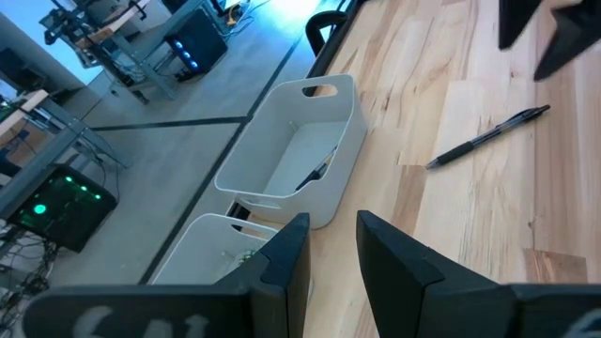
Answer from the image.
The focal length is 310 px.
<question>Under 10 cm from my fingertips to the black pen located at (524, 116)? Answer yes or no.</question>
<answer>no</answer>
